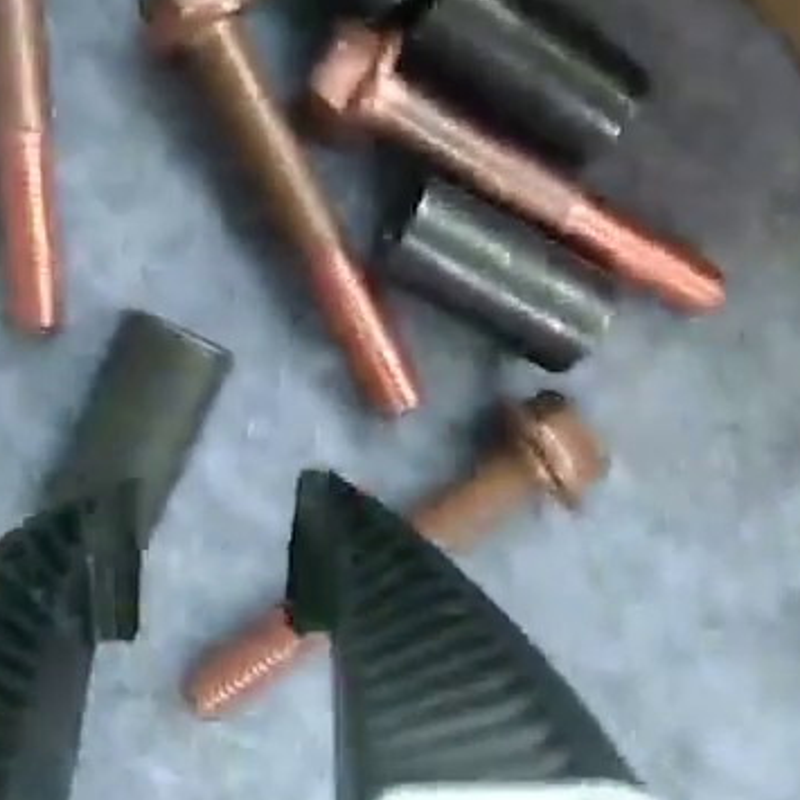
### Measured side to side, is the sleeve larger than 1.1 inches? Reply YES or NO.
NO

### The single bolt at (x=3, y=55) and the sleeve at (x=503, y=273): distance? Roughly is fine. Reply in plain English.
Close to 3 inches.

